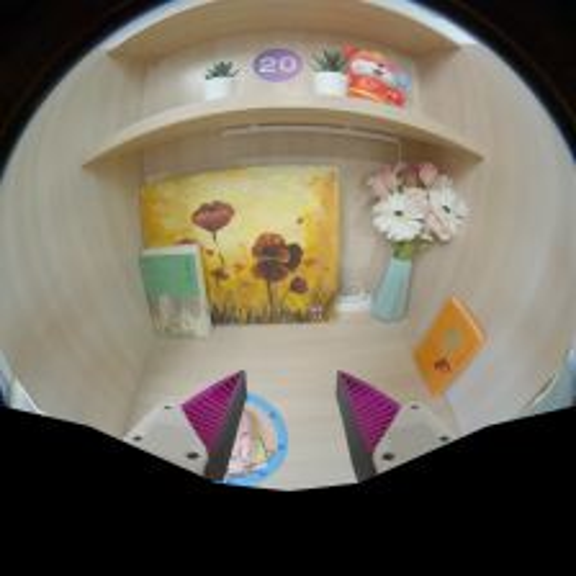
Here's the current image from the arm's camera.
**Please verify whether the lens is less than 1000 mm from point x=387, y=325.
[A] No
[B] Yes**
B

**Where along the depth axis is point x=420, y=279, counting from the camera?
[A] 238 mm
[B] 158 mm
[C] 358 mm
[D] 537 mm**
D

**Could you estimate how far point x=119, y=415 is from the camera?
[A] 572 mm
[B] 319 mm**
B

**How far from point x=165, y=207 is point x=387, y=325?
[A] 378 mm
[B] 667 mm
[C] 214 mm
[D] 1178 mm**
B

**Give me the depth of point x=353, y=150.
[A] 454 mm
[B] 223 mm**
A

